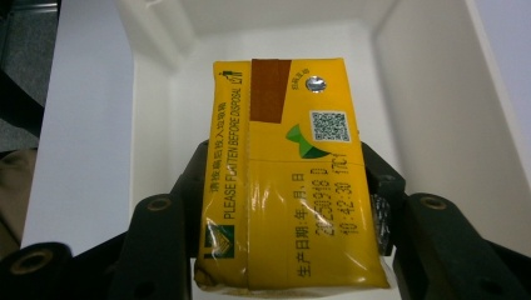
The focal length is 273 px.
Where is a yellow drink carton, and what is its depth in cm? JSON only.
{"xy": [285, 181], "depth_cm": 7.5}
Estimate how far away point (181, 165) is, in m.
0.206
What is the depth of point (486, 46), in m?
0.126
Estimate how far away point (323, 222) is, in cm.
7.1
